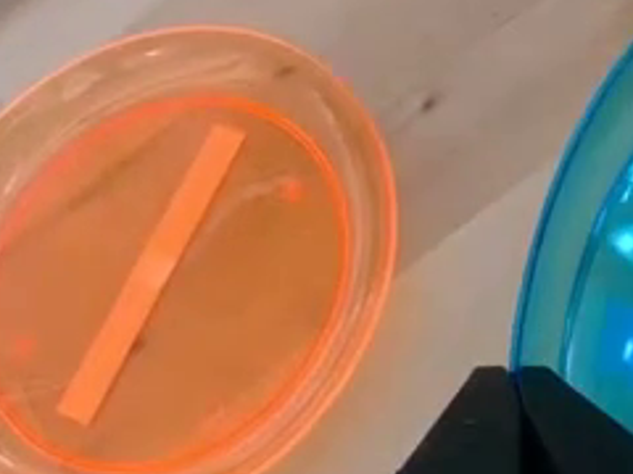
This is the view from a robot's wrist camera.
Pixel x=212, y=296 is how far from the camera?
25 centimeters
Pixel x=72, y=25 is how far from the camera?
32 centimeters
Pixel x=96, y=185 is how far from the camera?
28 centimeters
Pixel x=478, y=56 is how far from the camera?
26 centimeters
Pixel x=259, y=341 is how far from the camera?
24 centimeters
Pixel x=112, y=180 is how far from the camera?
28 centimeters
